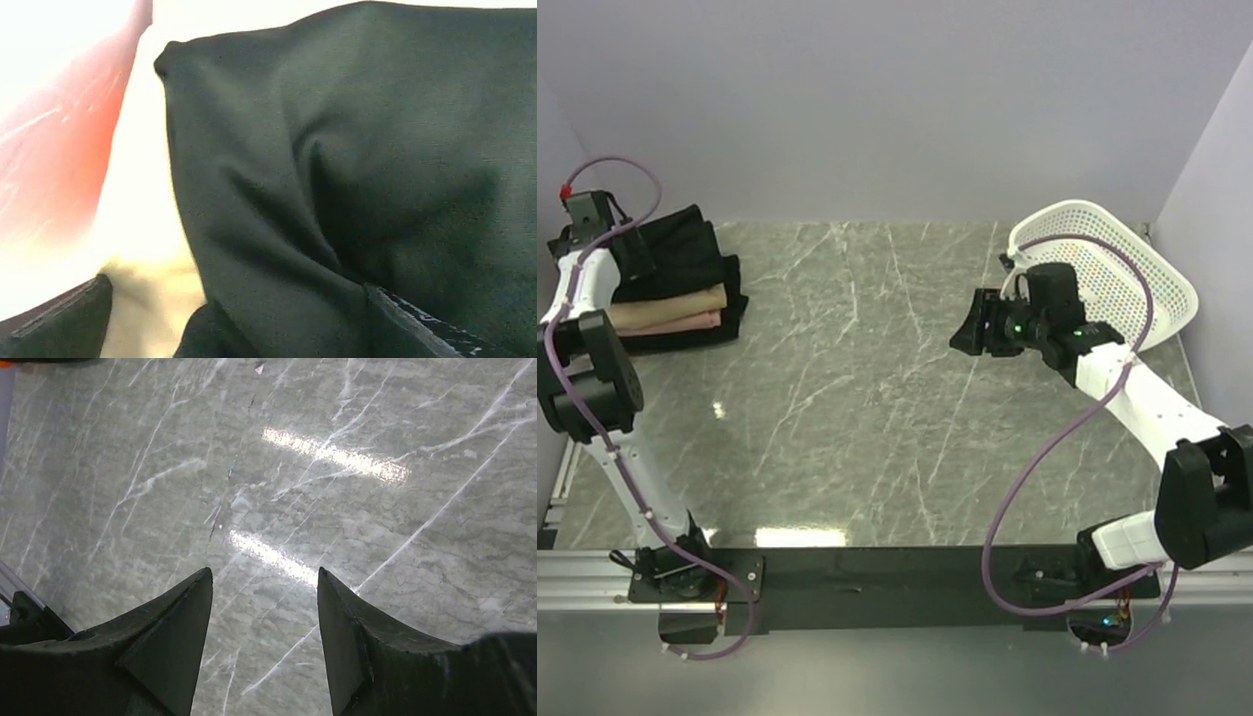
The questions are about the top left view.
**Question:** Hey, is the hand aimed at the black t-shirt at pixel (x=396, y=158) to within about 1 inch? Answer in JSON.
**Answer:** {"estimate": false}

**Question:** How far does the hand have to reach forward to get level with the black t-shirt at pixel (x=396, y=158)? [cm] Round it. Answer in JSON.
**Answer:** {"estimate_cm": 2}

